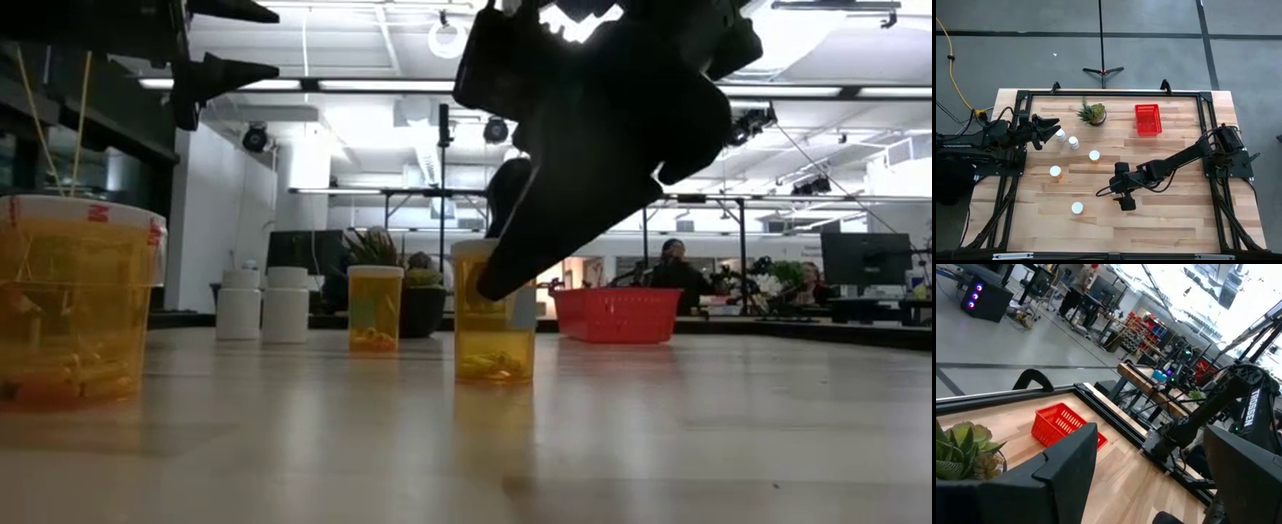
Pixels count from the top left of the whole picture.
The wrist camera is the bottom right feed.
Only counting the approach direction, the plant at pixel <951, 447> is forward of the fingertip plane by 10 centimeters.
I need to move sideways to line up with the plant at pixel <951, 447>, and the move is 19 centimeters left.
